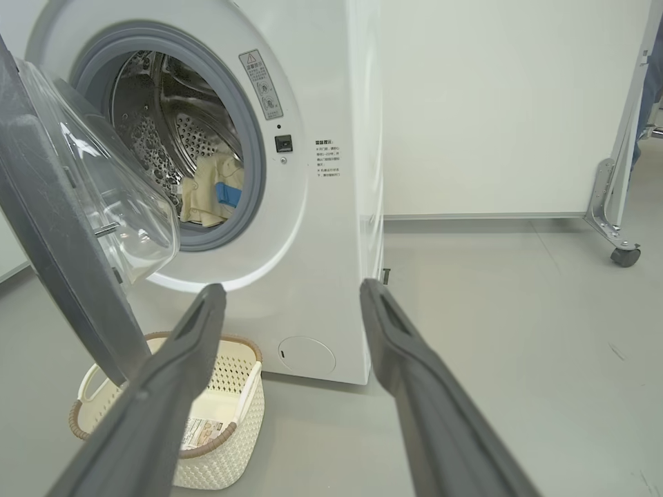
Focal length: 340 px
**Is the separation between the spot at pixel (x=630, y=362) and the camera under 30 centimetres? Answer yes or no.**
no

